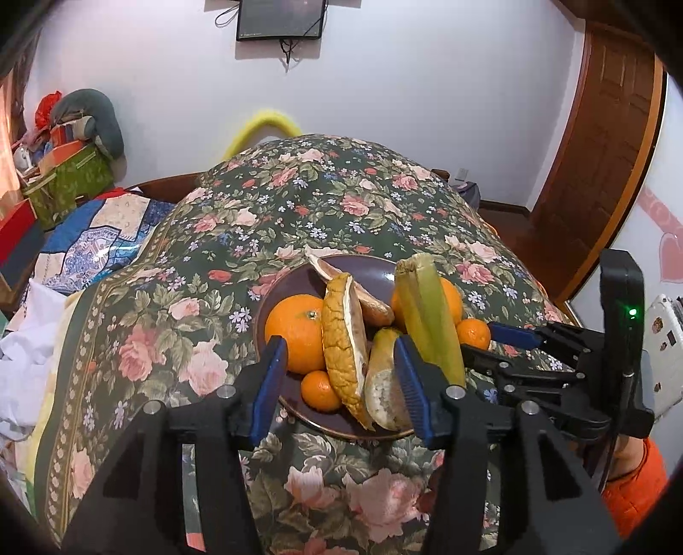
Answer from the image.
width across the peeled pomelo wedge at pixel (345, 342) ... 29 mm
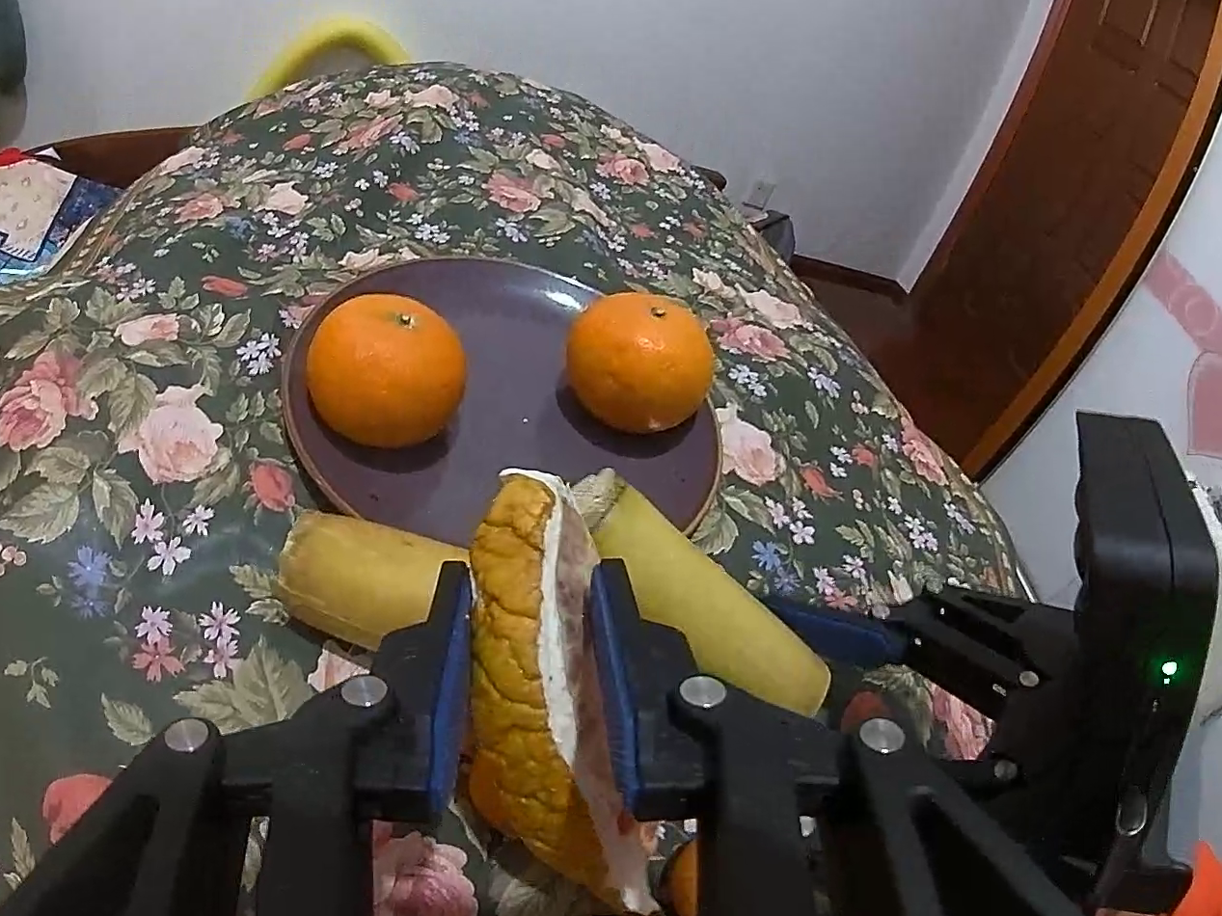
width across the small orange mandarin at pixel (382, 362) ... 61 mm
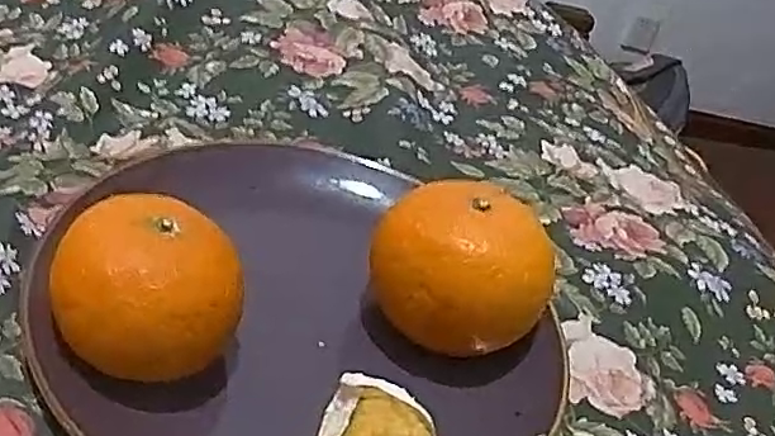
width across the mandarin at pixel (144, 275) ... 61 mm
